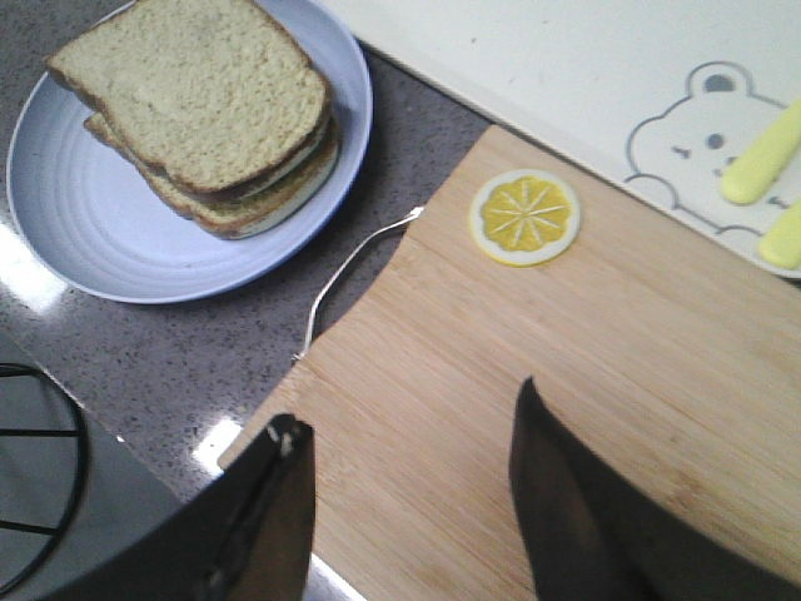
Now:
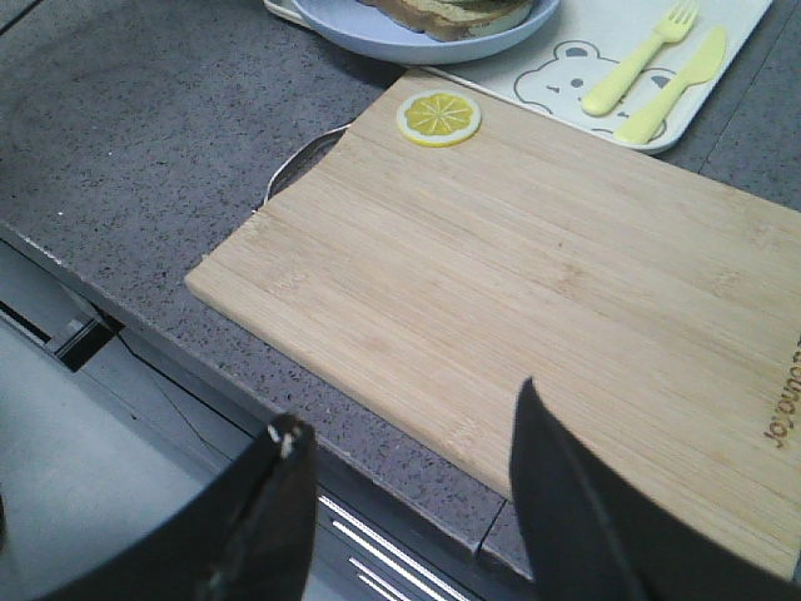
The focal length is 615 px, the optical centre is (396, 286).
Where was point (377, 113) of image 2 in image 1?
[445, 206]
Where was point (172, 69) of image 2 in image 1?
hidden
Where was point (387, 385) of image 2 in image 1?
out of view
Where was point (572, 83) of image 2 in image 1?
[710, 141]
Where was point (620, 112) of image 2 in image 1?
[774, 196]
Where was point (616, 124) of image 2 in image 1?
[766, 221]
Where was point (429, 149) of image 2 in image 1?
[511, 270]
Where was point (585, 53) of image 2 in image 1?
[731, 85]
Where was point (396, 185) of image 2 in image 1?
[465, 328]
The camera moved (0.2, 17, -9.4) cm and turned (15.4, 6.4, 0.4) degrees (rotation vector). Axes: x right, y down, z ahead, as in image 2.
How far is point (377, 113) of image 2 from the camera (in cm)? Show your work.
Same point in image 1: (445, 206)
Lens distortion: small
With the camera's turn undone = (445, 206) rotated by (-15.4, -6.4, -0.4) degrees = (376, 372)
Parallax in y = 372 - 113 = 259 px
Pixels from centre = 372 - 286 = 86 px
Depth = (focal length × move down - pixels from centre × move ahead) / parallax = (615 × 17 - 86 × (-9.4)) / 259 = (10455 - (-808.4)) / 259 = 11263.4 / 259 = 43.5 cm
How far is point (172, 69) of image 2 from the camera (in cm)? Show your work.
Same point in image 1: hidden, so can't triangulate
Depth ≈ 50.4 cm
